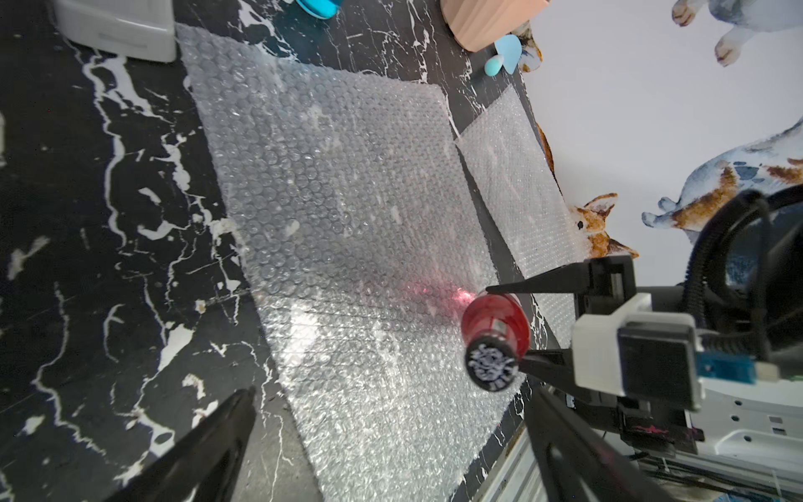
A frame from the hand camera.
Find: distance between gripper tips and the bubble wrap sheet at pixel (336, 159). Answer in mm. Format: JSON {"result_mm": 210}
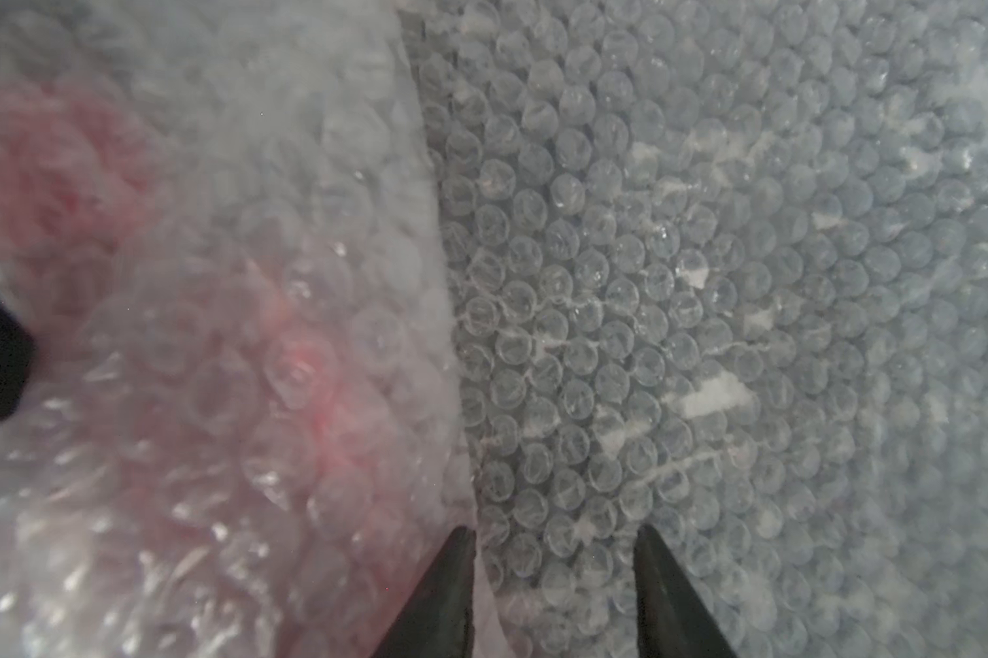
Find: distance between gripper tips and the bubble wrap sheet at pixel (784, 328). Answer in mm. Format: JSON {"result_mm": 83}
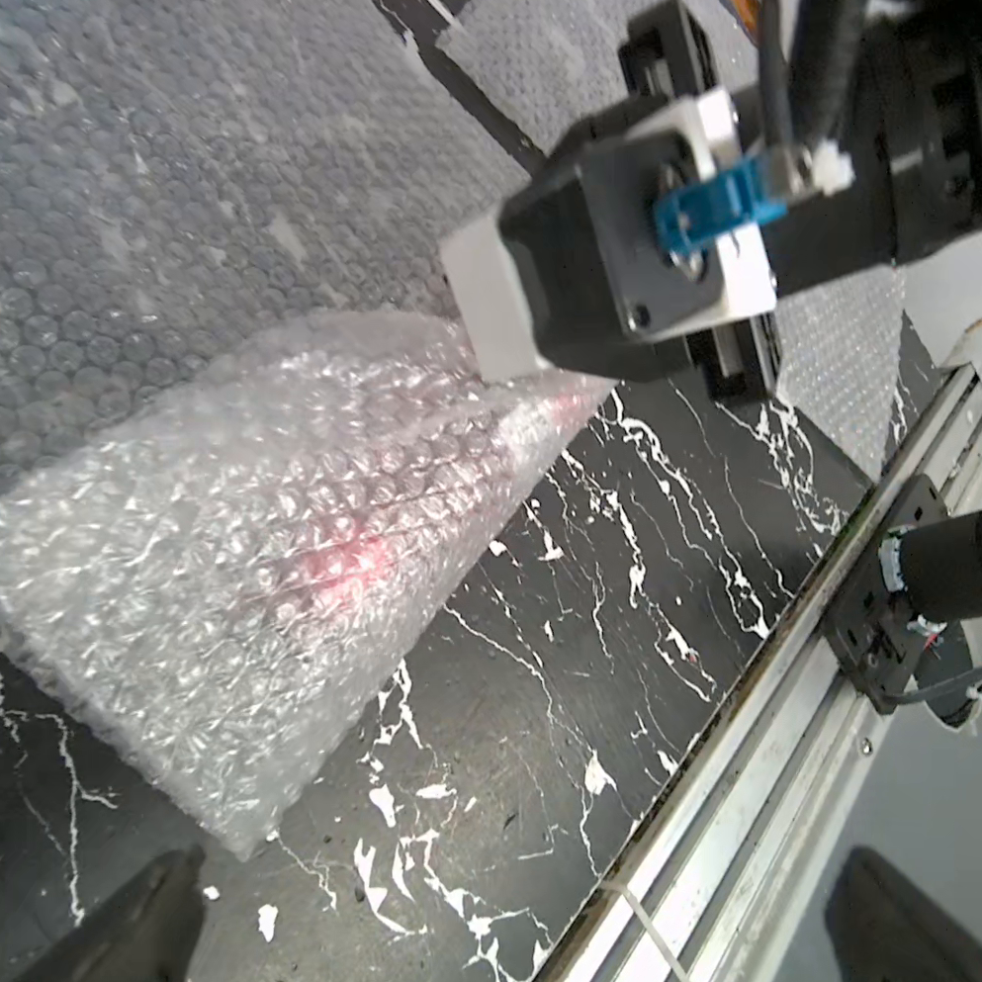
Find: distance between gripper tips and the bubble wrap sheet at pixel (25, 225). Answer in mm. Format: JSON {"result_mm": 258}
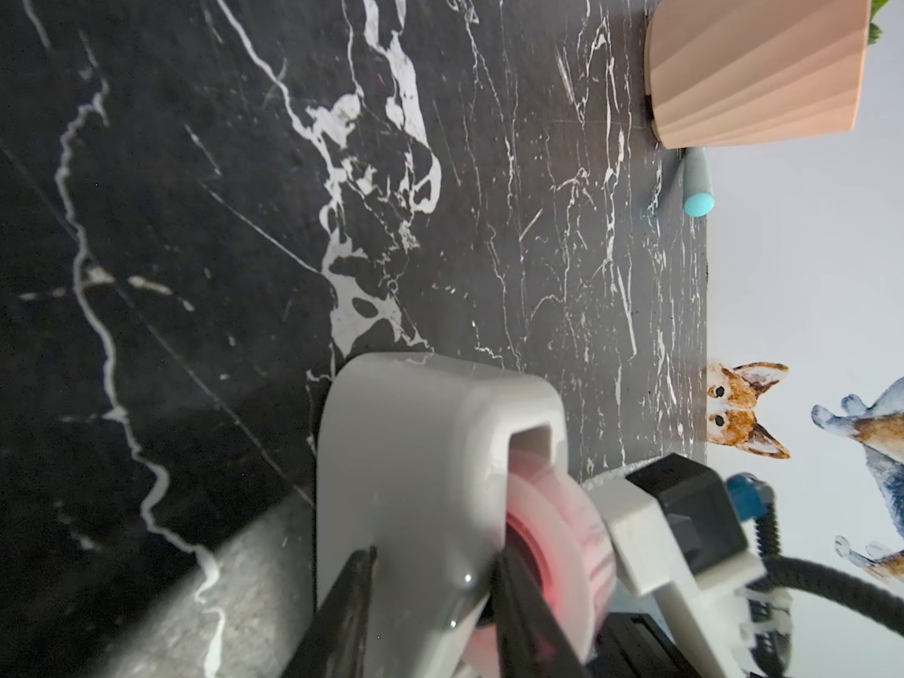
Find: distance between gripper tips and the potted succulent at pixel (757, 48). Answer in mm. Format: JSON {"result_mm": 359}
